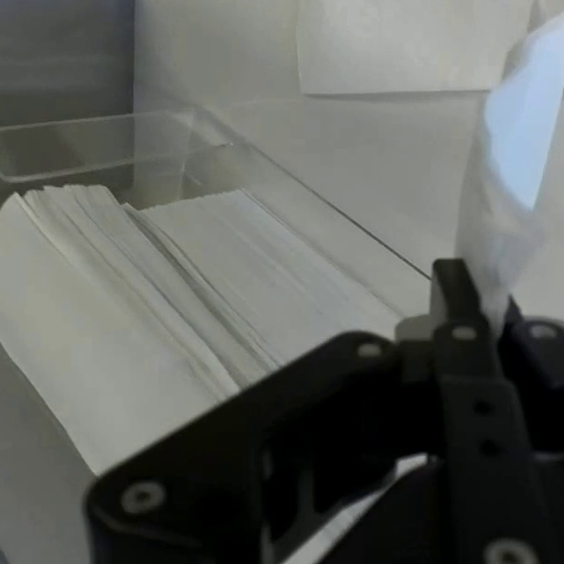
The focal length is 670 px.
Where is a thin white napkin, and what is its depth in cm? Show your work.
Location: (526, 105)
Endpoints: (469, 154), (545, 170)
Span in the image = sqrt((545 - 469)^2 + (170 - 154)^2) = 78 px
True span ≈ 1.8 cm
Depth = focal length * true span / span in the image = 670 * 1.8 / 78 = 15.5 cm
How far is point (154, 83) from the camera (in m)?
0.499
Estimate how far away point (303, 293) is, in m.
0.365
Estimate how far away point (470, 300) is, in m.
0.144
